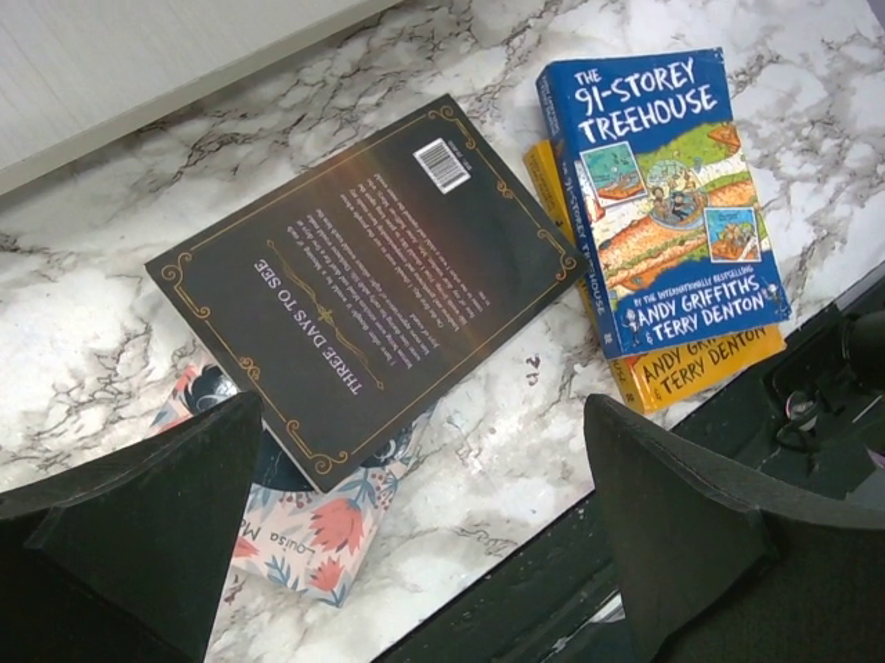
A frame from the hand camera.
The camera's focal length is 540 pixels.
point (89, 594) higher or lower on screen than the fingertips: Lower.
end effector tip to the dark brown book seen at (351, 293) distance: 16 cm.
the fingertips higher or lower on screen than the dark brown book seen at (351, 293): Lower.
